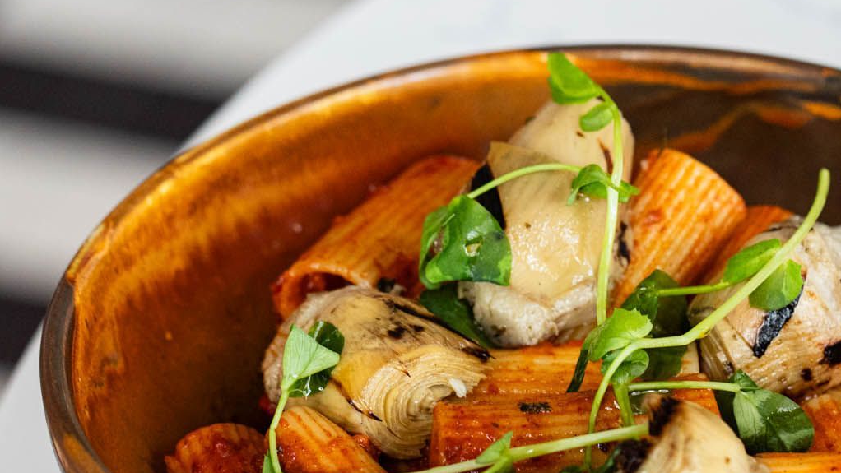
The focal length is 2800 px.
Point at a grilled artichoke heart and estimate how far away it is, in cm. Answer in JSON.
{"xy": [547, 233], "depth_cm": 55.1}
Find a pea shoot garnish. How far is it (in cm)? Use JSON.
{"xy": [611, 338], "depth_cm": 52.5}
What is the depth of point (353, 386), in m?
0.536
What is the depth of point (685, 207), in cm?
57.5
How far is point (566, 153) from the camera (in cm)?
56.7
